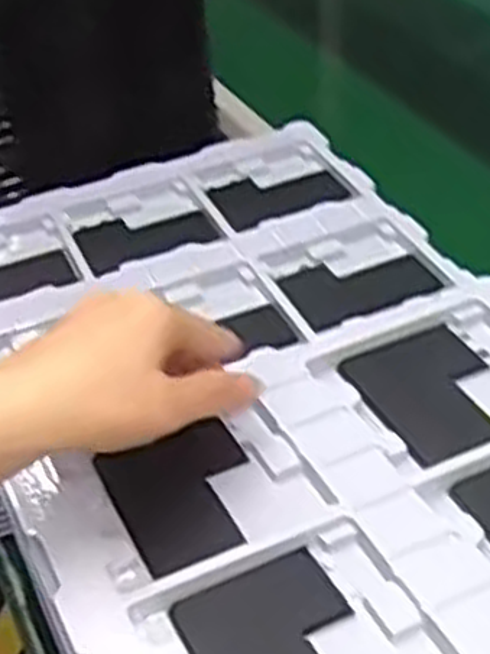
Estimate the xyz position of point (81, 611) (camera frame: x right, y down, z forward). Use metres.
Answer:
(-0.064, 0.111, 0.395)

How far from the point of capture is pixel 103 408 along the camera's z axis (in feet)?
1.289

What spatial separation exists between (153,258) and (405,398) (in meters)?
0.187

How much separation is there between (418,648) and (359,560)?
0.048m

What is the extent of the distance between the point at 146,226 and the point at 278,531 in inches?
14.68

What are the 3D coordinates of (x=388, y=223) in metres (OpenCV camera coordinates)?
(0.093, -0.066, 0.697)

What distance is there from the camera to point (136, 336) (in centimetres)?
41.2

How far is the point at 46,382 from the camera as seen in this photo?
37.9 centimetres

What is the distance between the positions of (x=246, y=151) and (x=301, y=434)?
384mm

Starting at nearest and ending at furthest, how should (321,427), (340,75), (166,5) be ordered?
(321,427)
(166,5)
(340,75)

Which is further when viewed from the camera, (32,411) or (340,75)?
(340,75)

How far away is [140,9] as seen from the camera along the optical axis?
2.708ft

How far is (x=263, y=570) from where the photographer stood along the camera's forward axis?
0.409 metres

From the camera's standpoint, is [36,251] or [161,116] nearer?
[36,251]

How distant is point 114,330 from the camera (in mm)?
407

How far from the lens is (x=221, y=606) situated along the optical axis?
15.62 inches

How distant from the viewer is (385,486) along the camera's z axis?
1.426ft

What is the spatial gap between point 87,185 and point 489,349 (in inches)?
14.38

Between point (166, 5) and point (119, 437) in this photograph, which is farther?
point (166, 5)

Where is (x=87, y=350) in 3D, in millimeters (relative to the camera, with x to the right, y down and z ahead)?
(-59, 9, 393)

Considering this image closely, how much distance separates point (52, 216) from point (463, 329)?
13.60 inches

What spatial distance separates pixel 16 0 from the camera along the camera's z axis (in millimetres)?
765

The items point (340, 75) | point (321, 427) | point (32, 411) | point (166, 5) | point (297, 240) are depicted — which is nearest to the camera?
point (32, 411)
